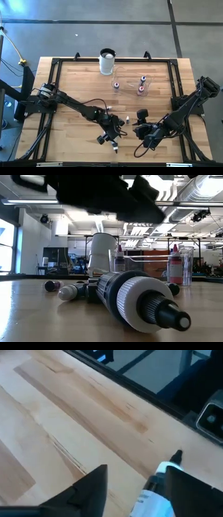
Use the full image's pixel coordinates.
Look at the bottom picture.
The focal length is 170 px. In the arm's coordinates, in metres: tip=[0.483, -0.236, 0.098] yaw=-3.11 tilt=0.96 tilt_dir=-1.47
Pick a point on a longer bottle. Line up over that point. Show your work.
Longer bottle: pixel (153, 502)
Spot straight below the gripper: (141, 498)
Gap right in the image: about 0.010 m
Gap up in the image: about -0.005 m
Image right, in the arm's axes = (cos(yaw), sin(yaw)) = (cos(-3.11), sin(-3.11)) = (-1.000, -0.032)
Image up, in the arm's axes = (-sin(yaw), cos(yaw)) = (0.032, -1.000)
Move = gap right * image right + gap up * image up = 0.010 * (-1.000, -0.032) + (-0.005) * (0.032, -1.000) = (-0.010, 0.005) m
New position = tip + move = (0.483, -0.236) + (-0.010, 0.005) = (0.473, -0.231) m
Length of the move = sqrt((-0.010)^2 + 0.005^2) = 0.011 m
Lined up already (within 0.02 m)? 0.011 < 0.02, so yes
